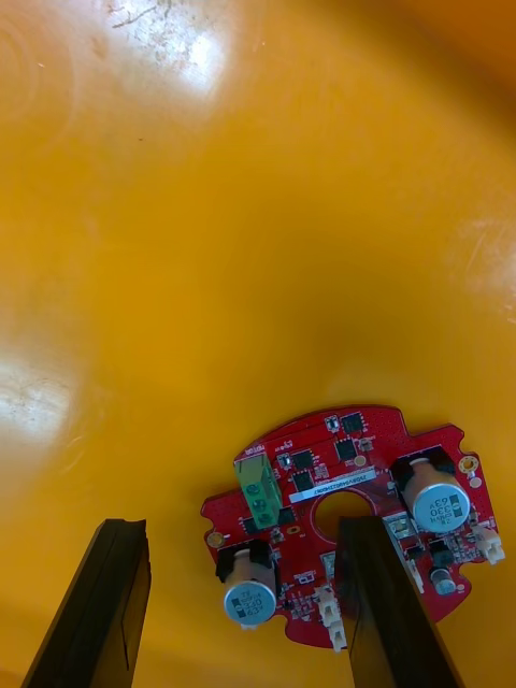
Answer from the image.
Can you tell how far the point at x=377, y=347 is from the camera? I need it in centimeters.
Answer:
The range from the camera to the point at x=377, y=347 is 12.3 centimetres.
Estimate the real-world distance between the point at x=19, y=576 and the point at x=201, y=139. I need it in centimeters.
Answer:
A straight line from the point at x=19, y=576 to the point at x=201, y=139 would be 16.3 centimetres long.
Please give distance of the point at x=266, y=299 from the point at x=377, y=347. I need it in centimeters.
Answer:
The actual distance between the point at x=266, y=299 and the point at x=377, y=347 is close to 3.6 centimetres.
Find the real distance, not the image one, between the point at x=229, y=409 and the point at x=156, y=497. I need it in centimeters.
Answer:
The point at x=156, y=497 lies at a distance from the point at x=229, y=409 of about 4.2 centimetres.
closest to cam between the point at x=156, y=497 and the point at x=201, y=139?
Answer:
In the depth comparison of the point at x=156, y=497 and the point at x=201, y=139, the closer one is the point at x=201, y=139.
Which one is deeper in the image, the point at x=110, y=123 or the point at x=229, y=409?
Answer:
Between the point at x=229, y=409 and the point at x=110, y=123, the more distant from the lens is the point at x=229, y=409.
